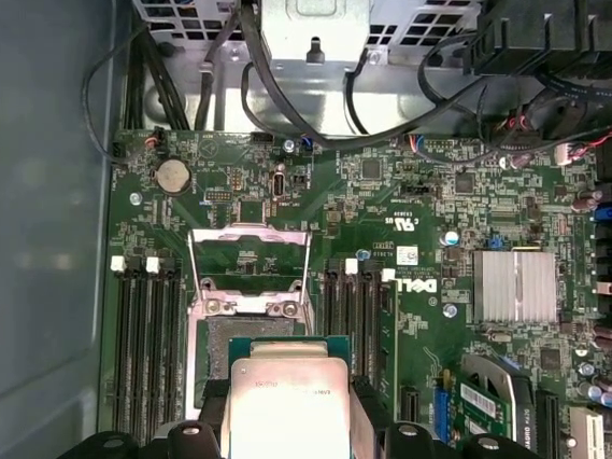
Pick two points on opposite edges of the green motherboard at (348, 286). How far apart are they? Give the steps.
Real size ≈ 29.7 cm
Edges: (106, 286), (592, 288)
Size in pixels = √((592 - 106)² + (288 - 286)²) = 486 px
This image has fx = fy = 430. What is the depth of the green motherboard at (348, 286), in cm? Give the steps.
Distance = focal length × real size / size in pixels = 430 × 29.7 / 486 = 26.3 cm
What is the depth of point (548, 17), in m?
0.195
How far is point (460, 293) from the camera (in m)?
0.259
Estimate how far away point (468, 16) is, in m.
0.242
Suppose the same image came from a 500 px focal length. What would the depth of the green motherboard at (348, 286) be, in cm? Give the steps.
Distance = focal length × real size / size in pixels = 500 × 29.7 / 486 = 30.6 cm
